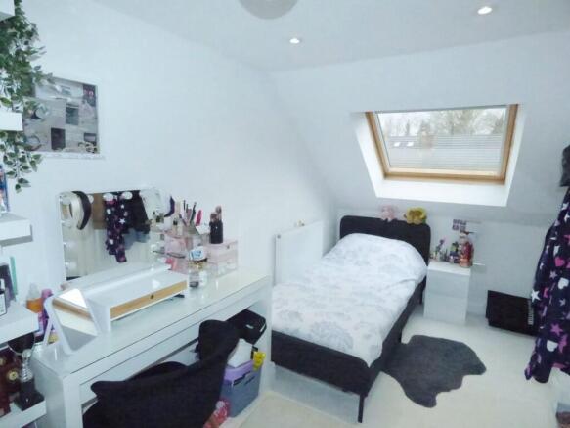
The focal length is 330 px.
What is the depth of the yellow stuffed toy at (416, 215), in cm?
345.9
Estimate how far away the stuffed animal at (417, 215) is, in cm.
345.9
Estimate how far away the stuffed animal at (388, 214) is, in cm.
360.3
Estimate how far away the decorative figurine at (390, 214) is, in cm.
360.3
